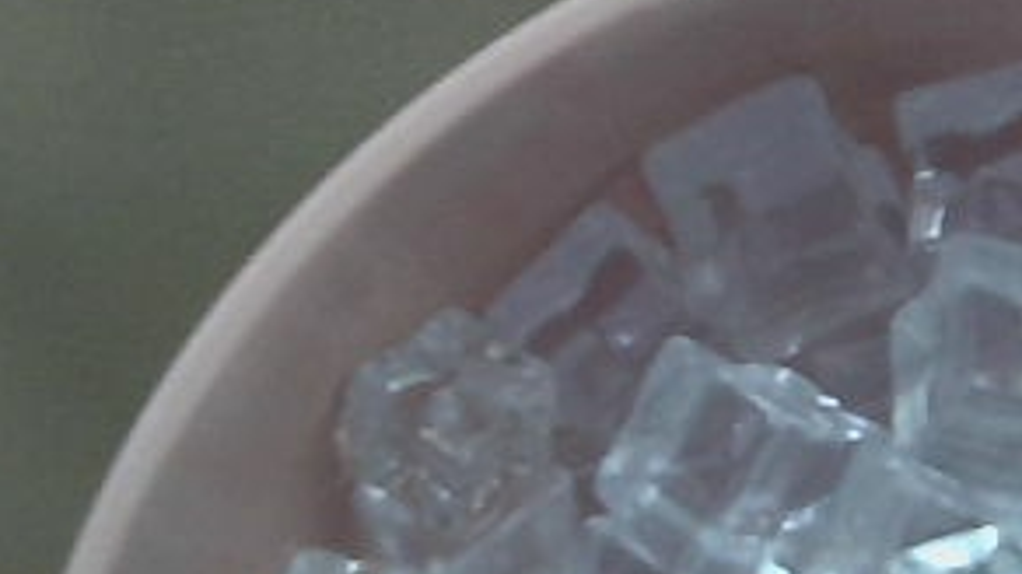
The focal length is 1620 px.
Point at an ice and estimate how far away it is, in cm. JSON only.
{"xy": [782, 215], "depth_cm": 18.9}
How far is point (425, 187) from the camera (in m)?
0.15
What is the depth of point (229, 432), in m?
0.15
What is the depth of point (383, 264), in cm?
15.8
